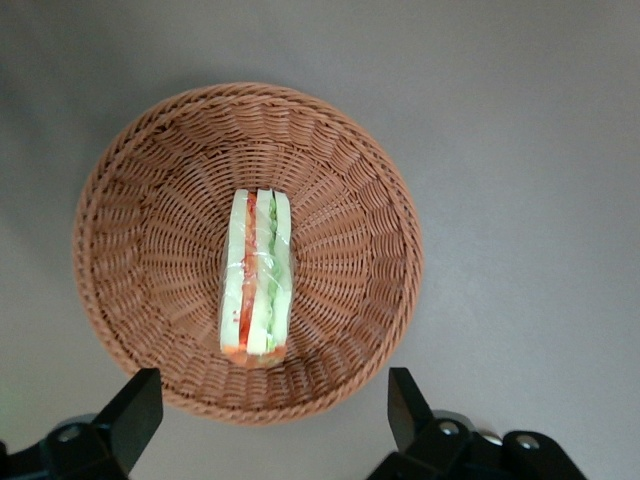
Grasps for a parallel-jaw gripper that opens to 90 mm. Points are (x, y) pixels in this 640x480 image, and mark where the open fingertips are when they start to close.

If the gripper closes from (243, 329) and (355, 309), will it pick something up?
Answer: No

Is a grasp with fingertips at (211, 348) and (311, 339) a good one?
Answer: Yes

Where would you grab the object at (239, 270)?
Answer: [[207, 315], [307, 301]]

